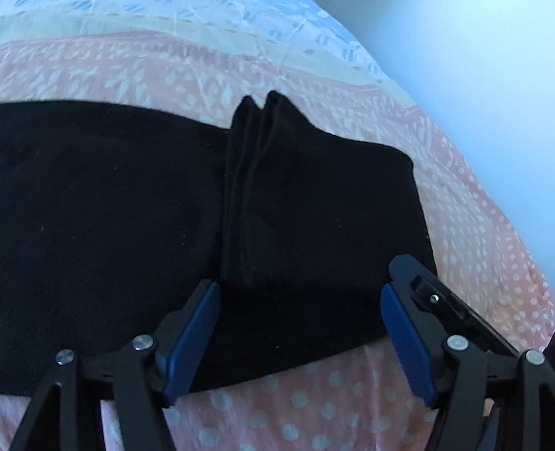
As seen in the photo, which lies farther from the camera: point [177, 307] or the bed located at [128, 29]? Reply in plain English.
The bed located at [128, 29] is the more distant one.
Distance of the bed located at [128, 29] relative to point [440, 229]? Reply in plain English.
15.4 in
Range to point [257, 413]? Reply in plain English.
4.5 in, roughly.
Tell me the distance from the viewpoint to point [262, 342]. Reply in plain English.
Depth: 4.9 in.
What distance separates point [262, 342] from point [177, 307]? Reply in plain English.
The distance is about 1.6 in.
